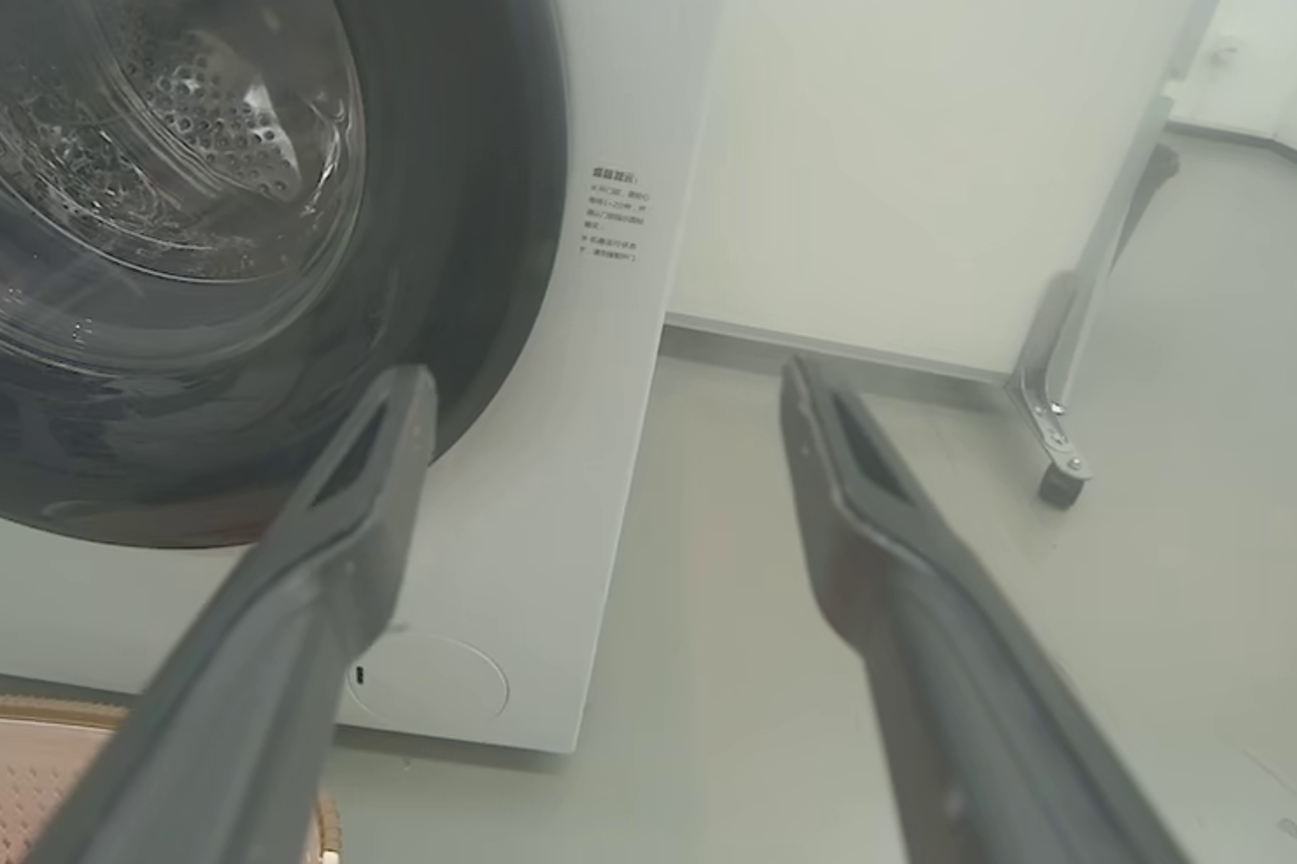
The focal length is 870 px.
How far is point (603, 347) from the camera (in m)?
0.43
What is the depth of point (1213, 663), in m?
0.75
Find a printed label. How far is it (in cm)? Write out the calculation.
Pixel: (616, 216)
Endpoints: (606, 260), (623, 171)
Size in the image = √((623 − 606)² + (260 − 171)²) = 91 px
Actual size ≈ 4.3 cm
Distance from the camera = focal length × actual size ÷ size in the image = 870 × 4.3 ÷ 91 = 41.1 cm
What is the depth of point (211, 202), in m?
0.47
